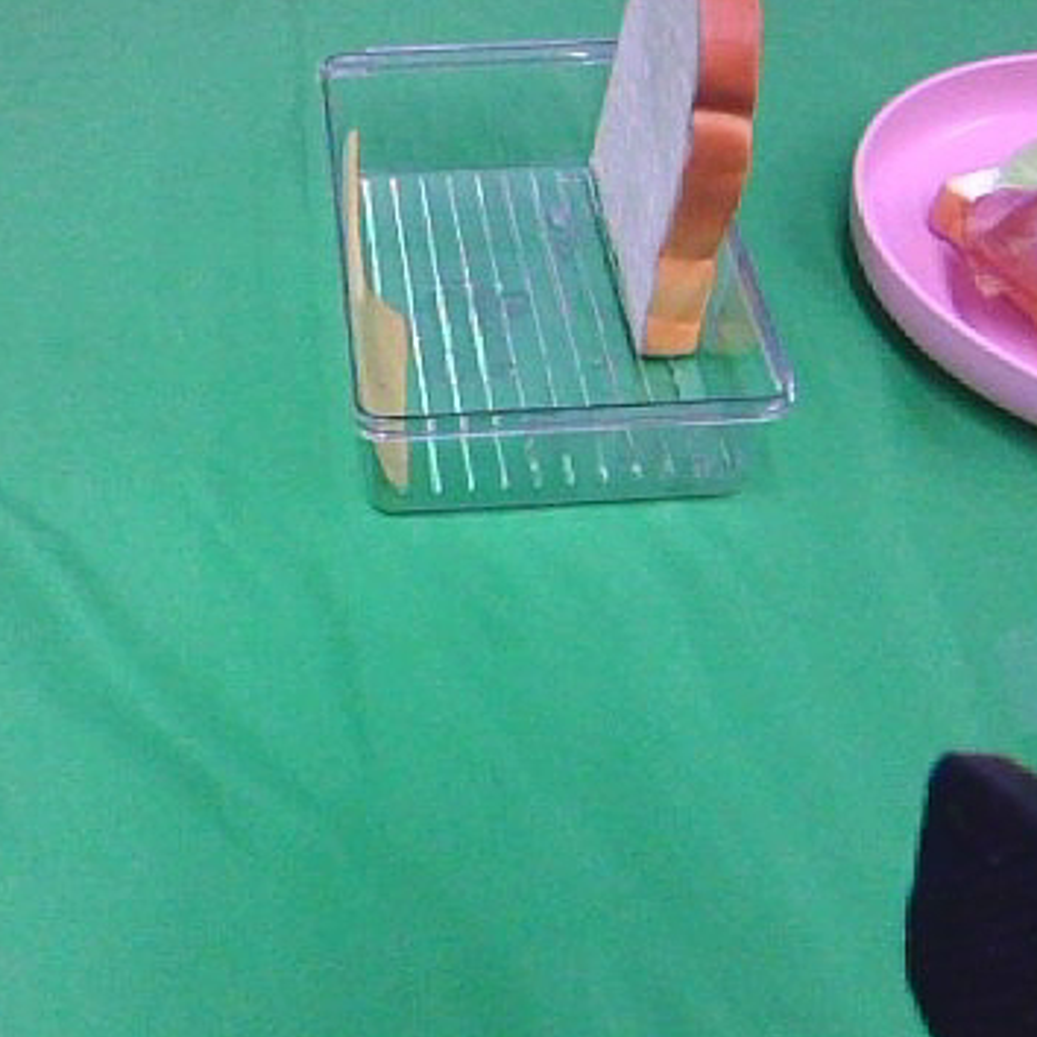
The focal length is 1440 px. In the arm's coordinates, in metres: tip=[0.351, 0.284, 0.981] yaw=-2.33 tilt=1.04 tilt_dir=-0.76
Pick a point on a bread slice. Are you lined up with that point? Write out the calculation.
Bread slice: pixel (669, 165)
Where the gripper would land if lowered straight down: below the picture
Gap right in the picture ≈ 0.104 m
Gap up in the picture ≈ 0.315 m
Picture right, in the arm's axes = (cos(yaw), sin(yaw)) = (cos(-2.33), sin(-2.33)) = (-0.688, -0.725)
Picture up, in the arm's axes = (-sin(yaw), cos(yaw)) = (0.725, -0.688)
Move = gap right × picture right + gap up × picture up = 0.104 × (-0.688, -0.725) + 0.315 × (0.725, -0.688) = (0.157, -0.292) m
Target = tip + move = (0.351, 0.284) + (0.157, -0.292) = (0.508, -0.008) m
Length of the move = √(0.157² + (-0.292)²) = 0.332 m
Lined up (within 0.02 m)? 0.332 ≥ 0.02, so no
